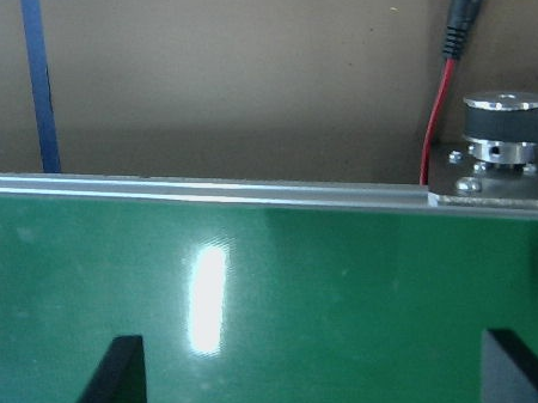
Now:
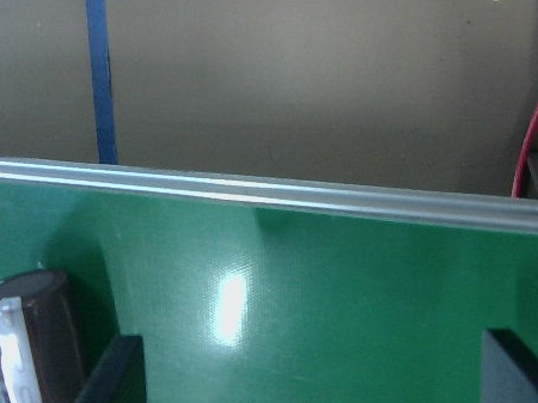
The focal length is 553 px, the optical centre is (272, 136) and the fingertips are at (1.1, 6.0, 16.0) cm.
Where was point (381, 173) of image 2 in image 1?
[305, 171]
